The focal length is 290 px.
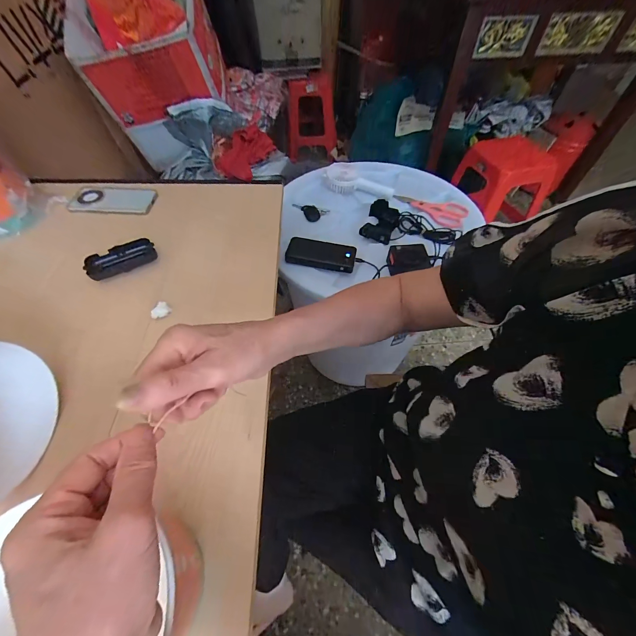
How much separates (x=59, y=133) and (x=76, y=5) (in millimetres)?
399

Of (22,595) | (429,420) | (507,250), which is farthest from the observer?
(429,420)

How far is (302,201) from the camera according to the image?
81.7cm

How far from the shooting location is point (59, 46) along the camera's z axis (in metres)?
0.865

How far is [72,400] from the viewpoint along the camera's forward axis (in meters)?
0.415

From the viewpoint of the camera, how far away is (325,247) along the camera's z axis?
2.185 feet

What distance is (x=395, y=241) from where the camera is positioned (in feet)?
2.345

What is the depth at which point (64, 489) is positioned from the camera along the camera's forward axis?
6.61 inches

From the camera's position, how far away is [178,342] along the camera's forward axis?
0.741ft

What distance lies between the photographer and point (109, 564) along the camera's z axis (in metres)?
0.142

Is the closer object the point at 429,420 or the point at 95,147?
the point at 429,420

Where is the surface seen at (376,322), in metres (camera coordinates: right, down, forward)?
(0.072, 0.006, 0.349)

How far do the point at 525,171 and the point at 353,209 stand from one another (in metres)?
1.011

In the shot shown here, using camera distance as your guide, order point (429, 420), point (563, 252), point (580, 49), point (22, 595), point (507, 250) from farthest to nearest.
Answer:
point (580, 49)
point (429, 420)
point (507, 250)
point (563, 252)
point (22, 595)

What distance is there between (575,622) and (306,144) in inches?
88.09

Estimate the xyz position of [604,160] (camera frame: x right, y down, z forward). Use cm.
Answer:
(186.7, -102.6, 187.3)

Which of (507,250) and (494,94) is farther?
(494,94)

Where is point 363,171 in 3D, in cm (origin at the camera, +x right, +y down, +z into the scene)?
(13.9, -44.3, 87.0)

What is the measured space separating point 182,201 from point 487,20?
60.61 inches

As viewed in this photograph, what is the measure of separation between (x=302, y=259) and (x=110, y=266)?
35.8 cm

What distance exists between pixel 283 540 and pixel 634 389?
2.353 feet

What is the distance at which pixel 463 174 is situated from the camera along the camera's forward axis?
148.5cm
